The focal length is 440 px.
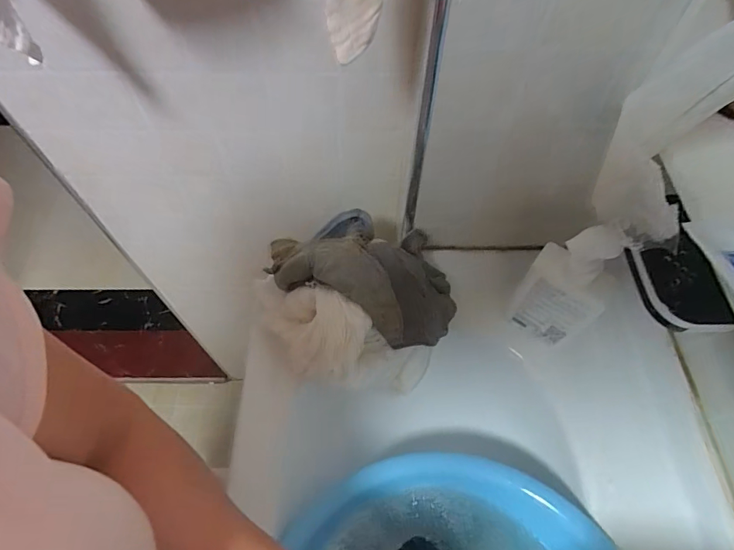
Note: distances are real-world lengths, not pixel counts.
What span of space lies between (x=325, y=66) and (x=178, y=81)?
15.3 cm

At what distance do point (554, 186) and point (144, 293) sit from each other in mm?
1294

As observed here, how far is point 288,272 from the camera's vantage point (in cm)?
47.5

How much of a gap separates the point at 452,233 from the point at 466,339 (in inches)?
5.77

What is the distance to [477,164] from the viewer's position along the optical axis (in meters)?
0.45

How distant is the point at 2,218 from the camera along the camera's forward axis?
0.773 ft

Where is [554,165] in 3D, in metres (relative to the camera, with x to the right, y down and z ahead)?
(0.188, -0.109, 0.437)

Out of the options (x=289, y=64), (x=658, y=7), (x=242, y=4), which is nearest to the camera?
(x=658, y=7)

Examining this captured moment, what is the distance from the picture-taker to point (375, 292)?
453 millimetres

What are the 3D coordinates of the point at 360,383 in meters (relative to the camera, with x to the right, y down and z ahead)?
(-0.007, 0.122, 0.487)

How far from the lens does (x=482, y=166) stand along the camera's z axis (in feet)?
1.49

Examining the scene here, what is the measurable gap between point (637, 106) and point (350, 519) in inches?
17.45

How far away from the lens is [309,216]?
0.65 m

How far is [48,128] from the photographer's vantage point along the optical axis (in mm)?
499

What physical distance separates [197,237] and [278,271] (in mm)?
306

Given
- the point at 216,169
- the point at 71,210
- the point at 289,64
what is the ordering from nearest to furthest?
1. the point at 289,64
2. the point at 216,169
3. the point at 71,210

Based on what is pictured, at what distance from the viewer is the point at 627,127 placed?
309mm

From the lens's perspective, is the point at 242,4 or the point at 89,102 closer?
the point at 242,4

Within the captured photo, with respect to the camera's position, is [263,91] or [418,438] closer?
[263,91]

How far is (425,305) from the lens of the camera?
1.554 feet

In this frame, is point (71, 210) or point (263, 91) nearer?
point (263, 91)

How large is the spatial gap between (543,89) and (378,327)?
270mm

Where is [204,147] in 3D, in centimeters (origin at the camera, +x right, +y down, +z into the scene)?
(-19.6, -15.3, 52.5)
